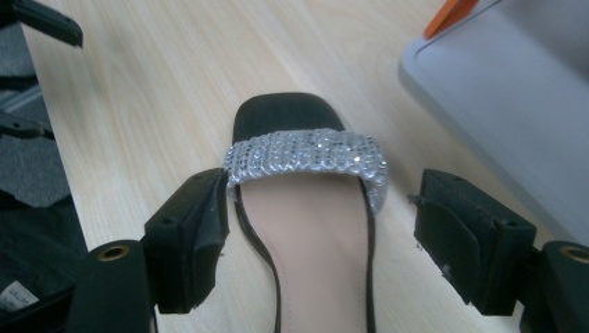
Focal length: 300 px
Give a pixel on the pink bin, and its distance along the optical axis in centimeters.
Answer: I can't tell, because I don't see any pink bin.
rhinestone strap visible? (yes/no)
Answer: yes
